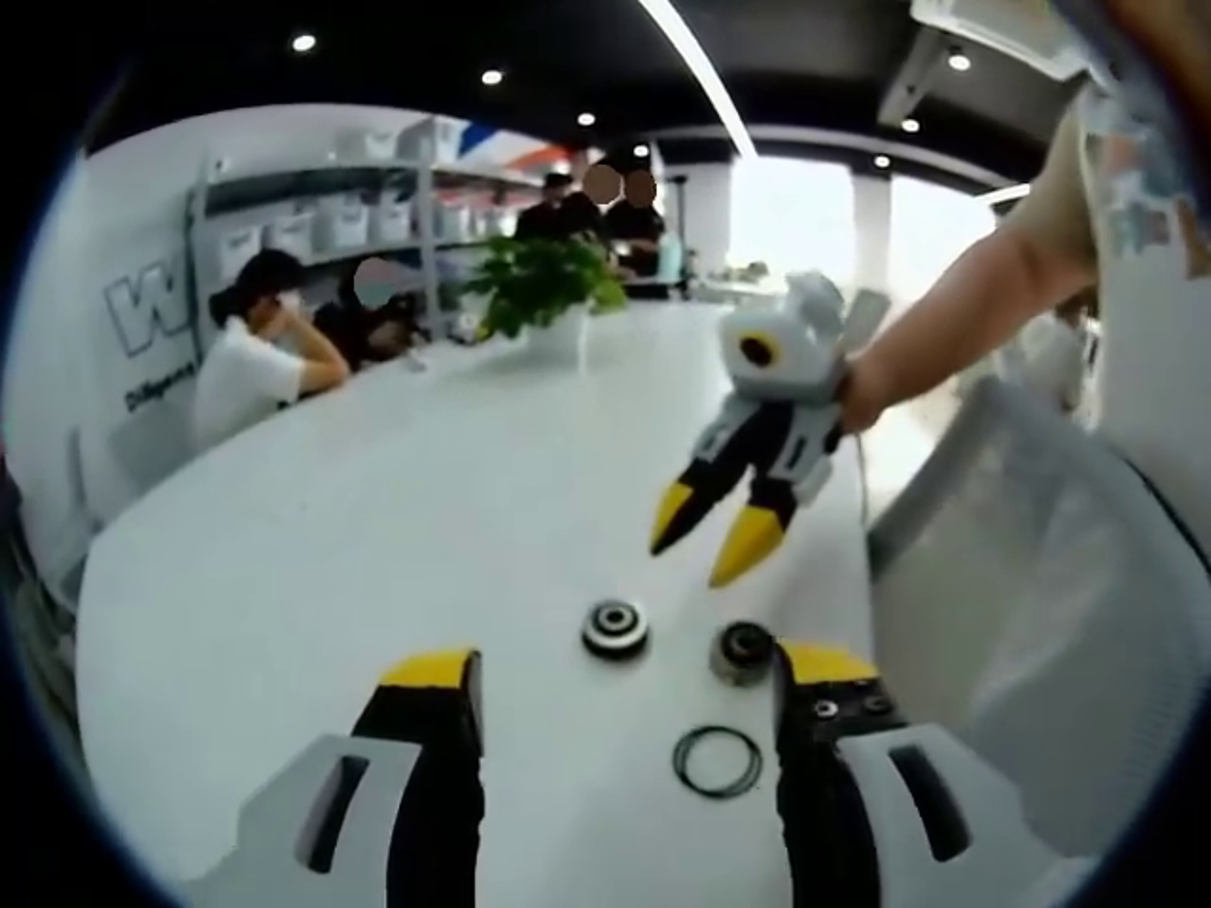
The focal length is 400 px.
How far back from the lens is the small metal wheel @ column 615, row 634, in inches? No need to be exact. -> 9 inches.
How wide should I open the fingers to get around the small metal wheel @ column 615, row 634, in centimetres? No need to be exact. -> It's about 4 centimetres across.
